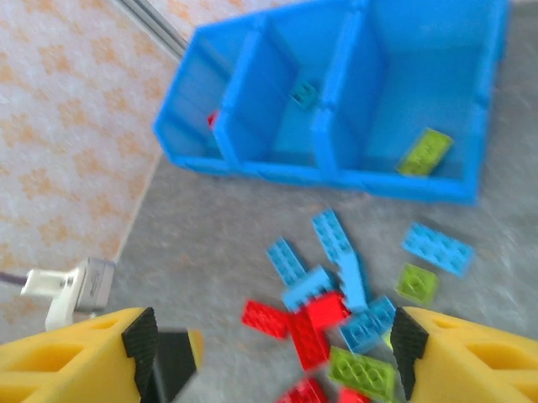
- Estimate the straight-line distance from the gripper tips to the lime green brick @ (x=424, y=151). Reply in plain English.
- Distance is 35.5 cm.
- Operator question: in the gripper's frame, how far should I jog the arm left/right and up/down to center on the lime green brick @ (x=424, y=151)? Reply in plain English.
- You'd move 17.8 cm right and 4.6 cm down.
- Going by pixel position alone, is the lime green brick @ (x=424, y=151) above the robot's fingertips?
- Yes.
